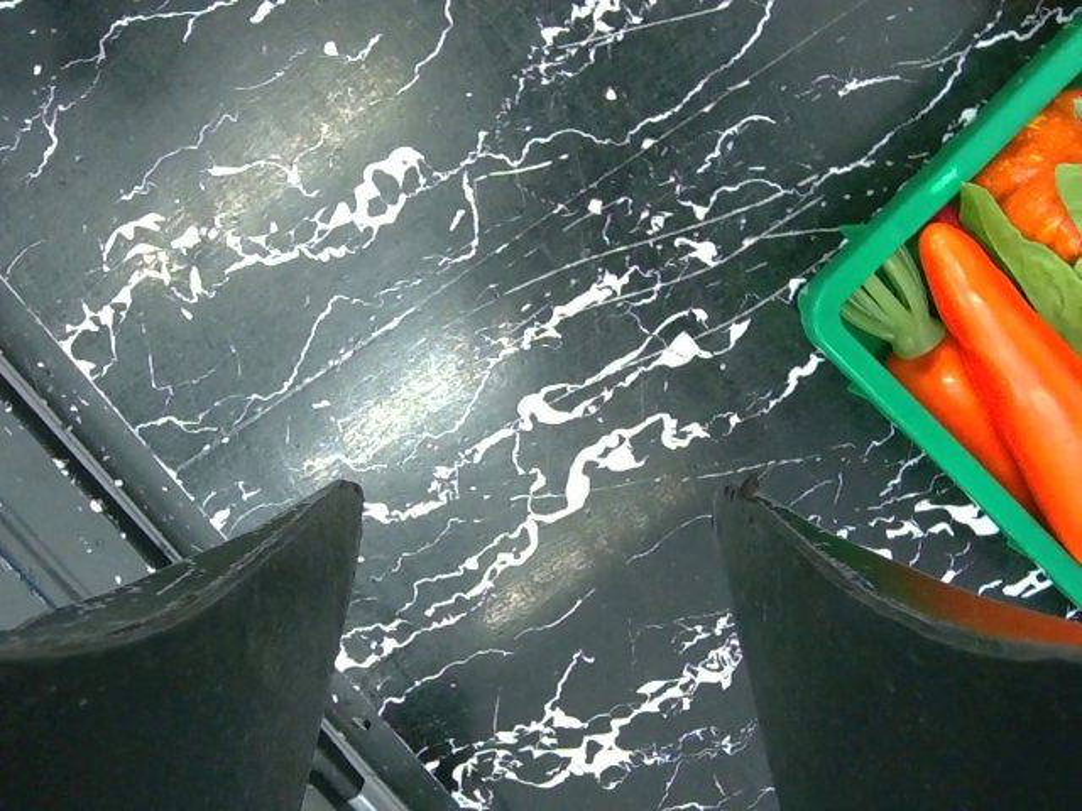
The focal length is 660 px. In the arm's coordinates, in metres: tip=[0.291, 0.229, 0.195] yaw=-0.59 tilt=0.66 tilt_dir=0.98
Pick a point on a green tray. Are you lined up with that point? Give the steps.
Green tray: at (1050, 71)
Spot straight below the gripper: (545, 375)
Error right in the image ~ 0.185 m
Error up in the image ~ 0.121 m
Image right, in the arm's axes = (cos(yaw), sin(yaw)) = (cos(-0.59), sin(-0.59)) = (0.831, -0.556)
Image up, in the arm's axes = (-sin(yaw), cos(yaw)) = (0.556, 0.831)
Move = error right * image right + error up * image up = 0.185 * (0.831, -0.556) + 0.121 * (0.556, 0.831) = (0.221, -0.002) m
Target = tip + move = (0.291, 0.229) + (0.221, -0.002) = (0.512, 0.227) m
Distance to move = sqrt(0.221**2 + (-0.002)**2) = 0.221 m
Lined up (within 0.02 m)? 0.221 >= 0.02, so no
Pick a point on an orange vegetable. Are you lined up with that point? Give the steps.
Orange vegetable: at (1023, 370)
Spot straight below the gripper: (545, 375)
Error right in the image ~ 0.187 m
Error up in the image ~ 0.012 m
Image right, in the arm's axes = (cos(yaw), sin(yaw)) = (cos(-0.59), sin(-0.59)) = (0.831, -0.556)
Image up, in the arm's axes = (-sin(yaw), cos(yaw)) = (0.556, 0.831)
Move = error right * image right + error up * image up = 0.187 * (0.831, -0.556) + 0.012 * (0.556, 0.831) = (0.162, -0.094) m
Target = tip + move = (0.291, 0.229) + (0.162, -0.094) = (0.453, 0.135) m
Distance to move = sqrt(0.162**2 + (-0.094)**2) = 0.187 m
Lined up (within 0.02 m)? 0.187 >= 0.02, so no
